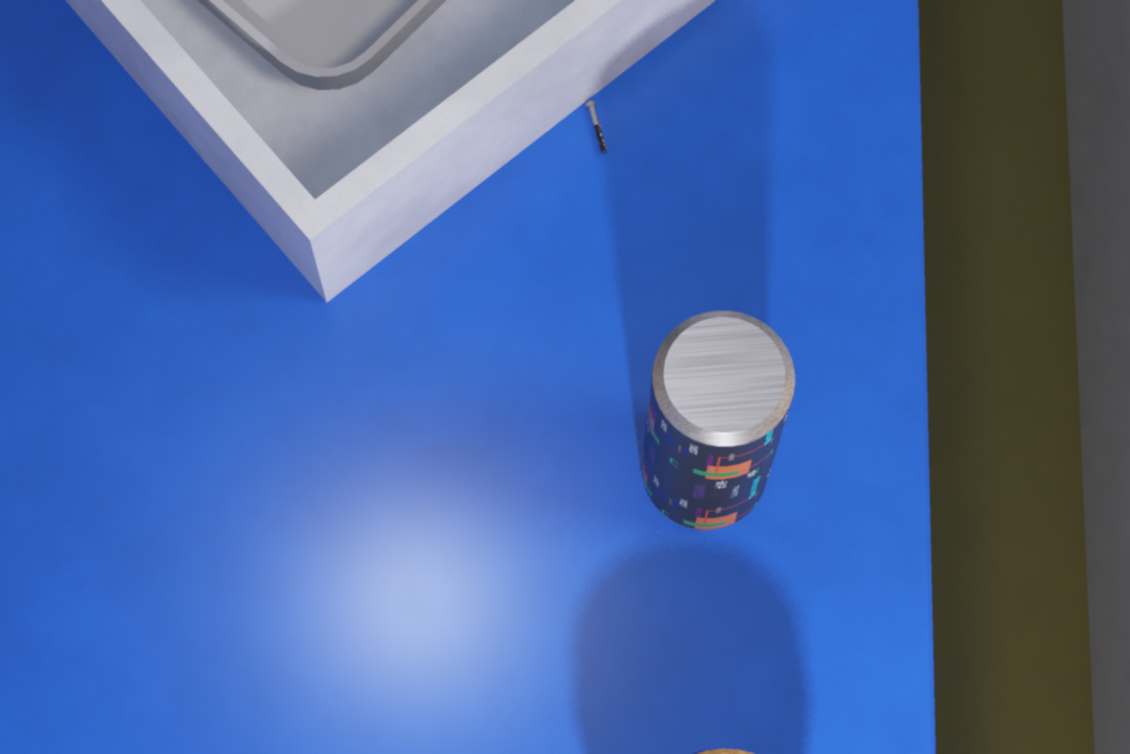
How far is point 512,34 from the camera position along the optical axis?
1.090 metres

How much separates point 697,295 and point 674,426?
0.164 m

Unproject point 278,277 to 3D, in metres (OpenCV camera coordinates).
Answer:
(-0.124, -0.043, 1.057)

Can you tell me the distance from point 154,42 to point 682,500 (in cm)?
28.8

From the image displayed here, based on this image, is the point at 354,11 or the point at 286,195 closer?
the point at 286,195

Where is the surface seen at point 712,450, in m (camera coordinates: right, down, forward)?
(0.055, 0.027, 0.906)

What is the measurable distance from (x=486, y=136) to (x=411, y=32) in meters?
0.085

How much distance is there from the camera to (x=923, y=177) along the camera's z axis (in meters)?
1.933

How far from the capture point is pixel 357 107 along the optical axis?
1.079 m

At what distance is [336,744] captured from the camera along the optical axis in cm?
99.6

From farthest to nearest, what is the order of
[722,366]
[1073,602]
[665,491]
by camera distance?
[1073,602] → [665,491] → [722,366]

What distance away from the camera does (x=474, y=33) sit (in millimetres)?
1090

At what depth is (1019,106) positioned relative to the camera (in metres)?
1.952

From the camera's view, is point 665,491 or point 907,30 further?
point 907,30

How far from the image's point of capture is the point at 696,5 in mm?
1087

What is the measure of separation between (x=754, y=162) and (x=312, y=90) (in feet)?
0.650

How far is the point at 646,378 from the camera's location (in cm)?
104.4

